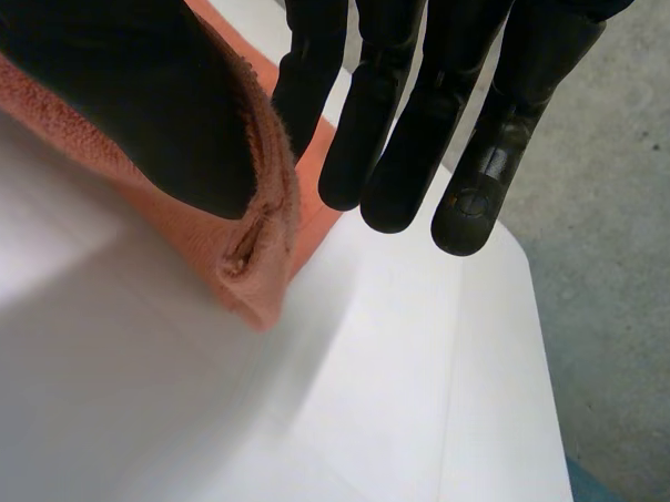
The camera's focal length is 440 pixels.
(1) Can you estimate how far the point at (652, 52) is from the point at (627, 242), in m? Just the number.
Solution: 0.251
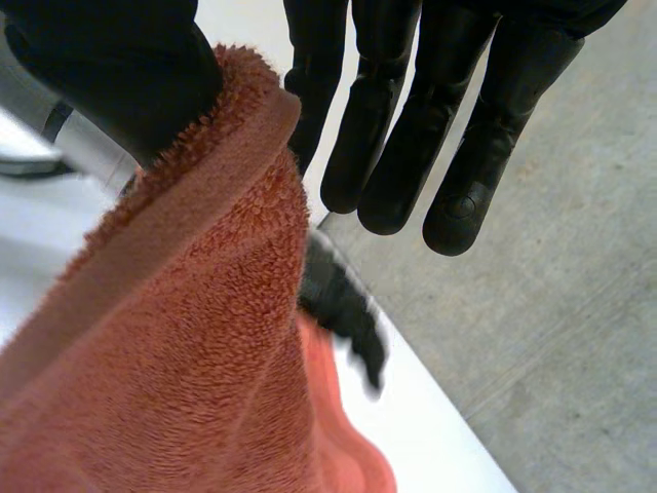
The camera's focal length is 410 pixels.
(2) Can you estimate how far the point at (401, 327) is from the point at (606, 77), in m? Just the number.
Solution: 0.594
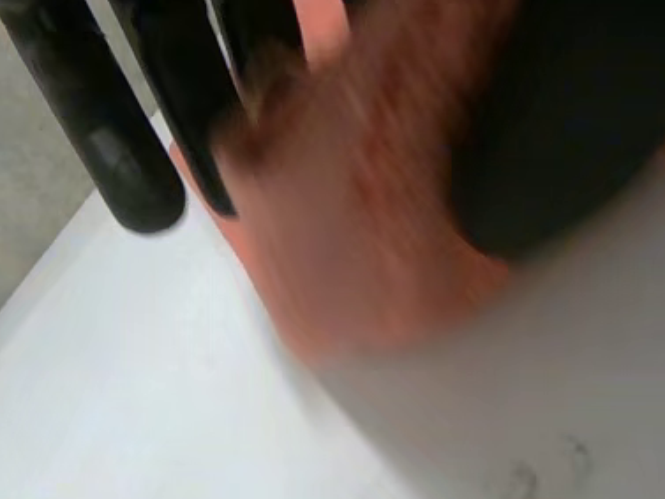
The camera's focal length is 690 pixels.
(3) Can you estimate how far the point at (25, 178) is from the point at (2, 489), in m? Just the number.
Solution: 0.351
